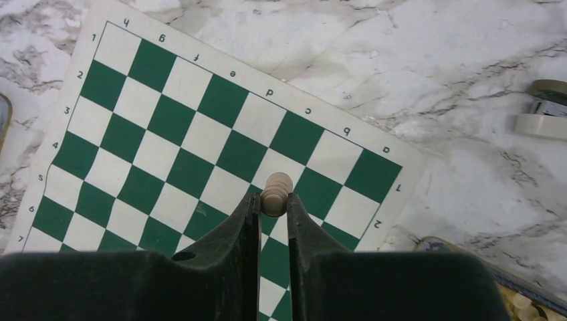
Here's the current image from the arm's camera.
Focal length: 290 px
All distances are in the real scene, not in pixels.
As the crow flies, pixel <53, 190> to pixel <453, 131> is 382 millimetres.
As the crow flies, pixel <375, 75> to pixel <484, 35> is 91 millimetres.
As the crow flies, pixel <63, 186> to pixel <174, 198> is 118 millimetres.
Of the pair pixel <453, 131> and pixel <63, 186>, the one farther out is pixel <63, 186>.
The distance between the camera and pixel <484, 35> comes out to 232 millimetres.
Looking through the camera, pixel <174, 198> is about 276 millimetres away.
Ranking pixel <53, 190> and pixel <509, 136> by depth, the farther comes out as pixel <53, 190>.
